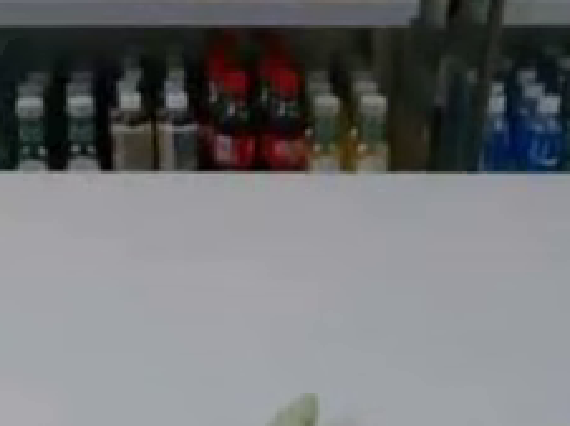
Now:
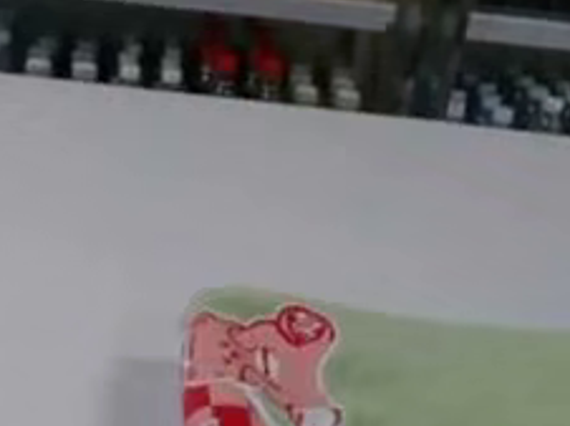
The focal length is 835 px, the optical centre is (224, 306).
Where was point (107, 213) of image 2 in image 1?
[83, 409]
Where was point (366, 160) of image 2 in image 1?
[445, 250]
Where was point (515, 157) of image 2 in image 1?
out of view
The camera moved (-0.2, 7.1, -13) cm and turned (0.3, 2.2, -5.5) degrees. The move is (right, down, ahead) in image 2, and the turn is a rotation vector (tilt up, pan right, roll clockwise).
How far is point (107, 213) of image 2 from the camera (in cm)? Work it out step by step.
Same point in image 1: (83, 409)
Lens distortion: small
With the camera's turn undone = (83, 409) rotated by (-0.3, -2.2, 5.5) degrees = (40, 399)
Shift in y = 399 - 213 = 186 px
Pixels from centre = 399 - 306 = 93 px
Depth = (focal length · move down - pixels from centre · move ahead) / shift = (835 · 7.1 - 93 · (-13)) / 186 = (5928.5 - (-1209)) / 186 = 7137.5 / 186 = 38.4 cm
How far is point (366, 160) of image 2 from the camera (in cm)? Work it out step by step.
Same point in image 1: (445, 250)
Lens distortion: small
With the camera's turn undone = (445, 250) rotated by (-0.3, -2.2, 5.5) degrees = (415, 275)
Shift in y = 275 - 160 = 115 px
Pixels from centre = 275 - 306 = -31 px
Depth = (focal length · move down - pixels from centre · move ahead) / shift = (835 · 7.1 - (-31) · (-13)) / 115 = (5928.5 - 403) / 115 = 5525.5 / 115 = 48.0 cm
